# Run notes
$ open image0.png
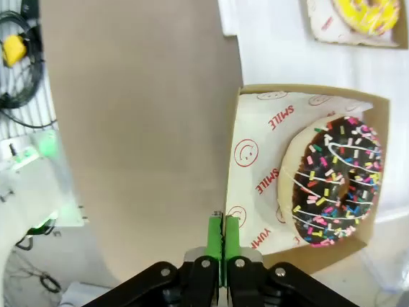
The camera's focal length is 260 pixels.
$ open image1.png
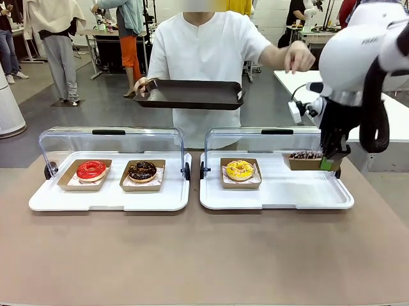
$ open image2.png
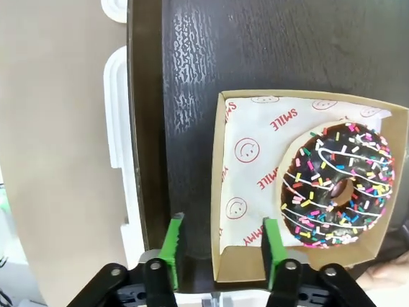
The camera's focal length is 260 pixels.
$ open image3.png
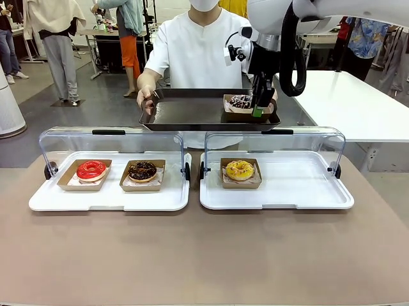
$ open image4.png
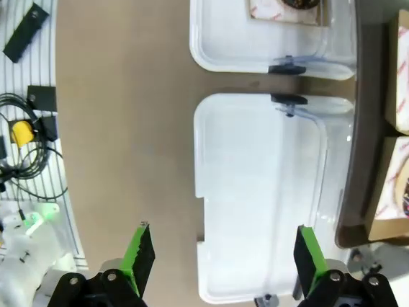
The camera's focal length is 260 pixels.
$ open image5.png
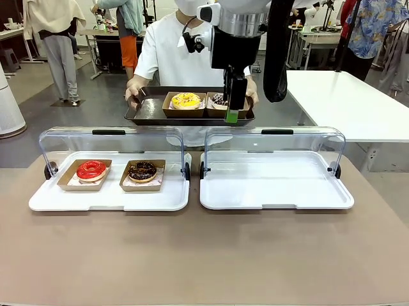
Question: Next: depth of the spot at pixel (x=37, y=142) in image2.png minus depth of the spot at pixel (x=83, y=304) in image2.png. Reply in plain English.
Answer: The extra depth of the spot at pixel (x=37, y=142) in image2.png over the spot at pixel (x=83, y=304) in image2.png is 12.3 inches.

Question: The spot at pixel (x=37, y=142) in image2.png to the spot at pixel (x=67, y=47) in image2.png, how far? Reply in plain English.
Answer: Taking depth into account, the spot at pixel (x=37, y=142) in image2.png and the spot at pixel (x=67, y=47) in image2.png are 6.6 inches apart.

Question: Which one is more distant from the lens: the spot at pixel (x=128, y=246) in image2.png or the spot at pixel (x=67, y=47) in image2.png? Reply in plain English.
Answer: Of the spot at pixel (x=128, y=246) in image2.png and the spot at pixel (x=67, y=47) in image2.png, the more remote from the camera is the spot at pixel (x=128, y=246) in image2.png.

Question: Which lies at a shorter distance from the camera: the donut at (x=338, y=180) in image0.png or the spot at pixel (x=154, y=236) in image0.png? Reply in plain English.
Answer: Comparing the donut at (x=338, y=180) in image0.png with the spot at pixel (x=154, y=236) in image0.png, the nearer to the camera is the donut at (x=338, y=180) in image0.png.

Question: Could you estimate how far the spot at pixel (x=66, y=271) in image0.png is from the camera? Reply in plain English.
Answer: The camera sees the spot at pixel (x=66, y=271) in image0.png at a depth of 64.8 inches.

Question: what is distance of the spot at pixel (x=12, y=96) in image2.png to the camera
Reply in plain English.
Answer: The distance from the camera to the spot at pixel (x=12, y=96) in image2.png comes out to 14.4 inches.

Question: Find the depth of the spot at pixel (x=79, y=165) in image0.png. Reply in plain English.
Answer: Measured from the camera, the spot at pixel (x=79, y=165) in image0.png is 14.3 inches away.

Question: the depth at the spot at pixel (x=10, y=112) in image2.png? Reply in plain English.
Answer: From where the picture was taken, the spot at pixel (x=10, y=112) in image2.png is about 14.7 inches away.

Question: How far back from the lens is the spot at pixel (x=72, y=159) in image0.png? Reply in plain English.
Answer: The estimated depth of the spot at pixel (x=72, y=159) in image0.png from the camera is 14.2 inches.

